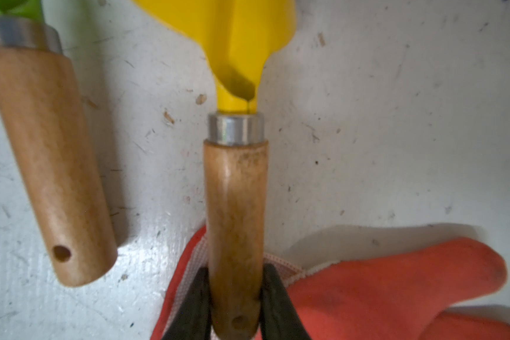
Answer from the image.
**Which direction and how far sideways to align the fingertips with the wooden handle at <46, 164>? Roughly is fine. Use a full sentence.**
Taken left-right from the claw, the wooden handle at <46, 164> is located 6 cm left.

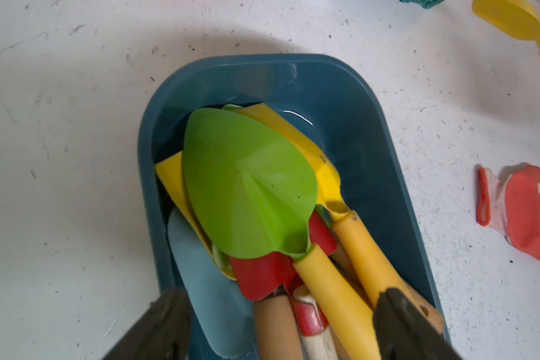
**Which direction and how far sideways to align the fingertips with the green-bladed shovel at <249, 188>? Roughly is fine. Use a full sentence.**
Taken left-right from the claw, the green-bladed shovel at <249, 188> is located 2 cm left.

